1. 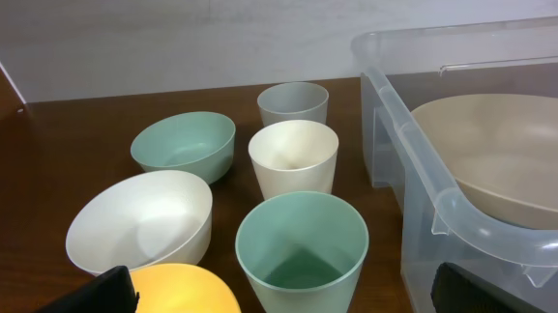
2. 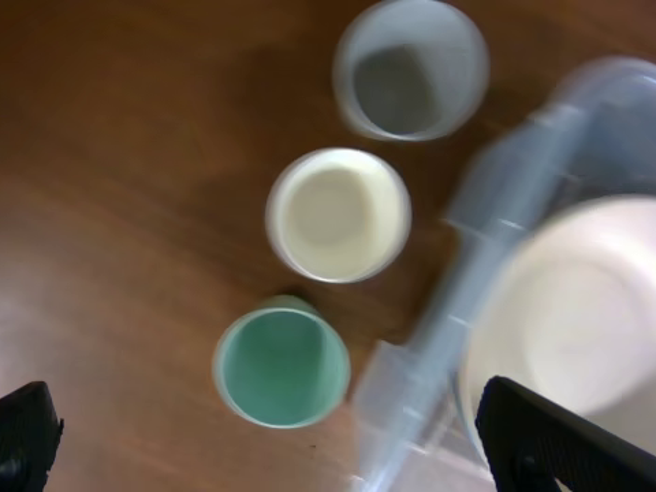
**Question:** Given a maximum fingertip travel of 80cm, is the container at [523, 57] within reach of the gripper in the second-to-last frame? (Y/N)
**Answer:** Y

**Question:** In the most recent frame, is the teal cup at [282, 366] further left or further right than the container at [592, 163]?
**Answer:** left

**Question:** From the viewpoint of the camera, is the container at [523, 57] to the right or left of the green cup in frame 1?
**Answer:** right

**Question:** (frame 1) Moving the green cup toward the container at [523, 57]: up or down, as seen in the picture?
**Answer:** up

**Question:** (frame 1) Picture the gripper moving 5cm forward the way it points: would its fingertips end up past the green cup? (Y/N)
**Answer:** N

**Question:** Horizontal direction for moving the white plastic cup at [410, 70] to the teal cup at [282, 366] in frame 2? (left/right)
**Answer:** left

